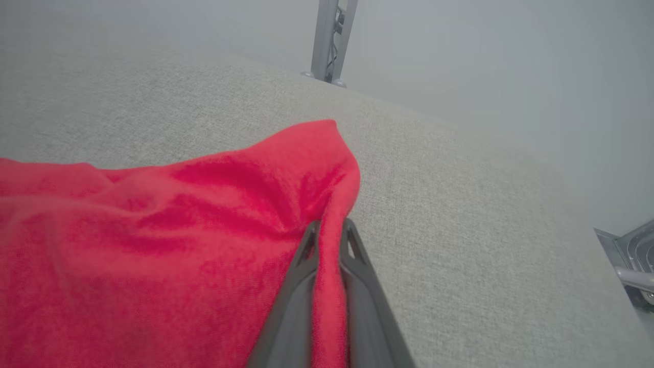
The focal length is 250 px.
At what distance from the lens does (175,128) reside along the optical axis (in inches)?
7.43

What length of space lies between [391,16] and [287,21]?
0.672 feet

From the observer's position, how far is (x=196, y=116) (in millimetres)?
203

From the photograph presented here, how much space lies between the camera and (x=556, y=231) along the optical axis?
0.22 meters

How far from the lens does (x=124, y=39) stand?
0.28 metres

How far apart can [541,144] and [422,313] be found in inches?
24.99

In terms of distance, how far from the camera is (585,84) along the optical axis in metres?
0.46

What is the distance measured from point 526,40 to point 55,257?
26.08 inches

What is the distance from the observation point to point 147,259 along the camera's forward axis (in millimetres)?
114

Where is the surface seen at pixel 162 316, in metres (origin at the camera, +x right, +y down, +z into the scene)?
(-0.069, 0.047, 0.105)

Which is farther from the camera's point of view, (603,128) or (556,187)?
(603,128)

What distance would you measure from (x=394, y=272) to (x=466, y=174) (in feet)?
0.47

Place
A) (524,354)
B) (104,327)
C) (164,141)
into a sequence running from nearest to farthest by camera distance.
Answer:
(104,327)
(524,354)
(164,141)

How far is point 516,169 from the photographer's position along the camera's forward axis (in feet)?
0.90

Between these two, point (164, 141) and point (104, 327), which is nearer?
point (104, 327)

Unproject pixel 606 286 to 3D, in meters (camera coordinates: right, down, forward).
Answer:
(0.232, 0.069, 0.198)

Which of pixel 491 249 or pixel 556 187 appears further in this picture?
pixel 556 187

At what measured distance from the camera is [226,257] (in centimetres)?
12.0

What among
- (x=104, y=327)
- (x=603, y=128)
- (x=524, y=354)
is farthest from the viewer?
(x=603, y=128)

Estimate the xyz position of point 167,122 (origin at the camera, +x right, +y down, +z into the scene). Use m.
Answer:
(-0.122, -0.062, 0.190)

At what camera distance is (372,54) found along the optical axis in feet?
1.71

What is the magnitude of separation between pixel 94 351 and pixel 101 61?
26.6cm

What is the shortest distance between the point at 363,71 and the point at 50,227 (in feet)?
1.88
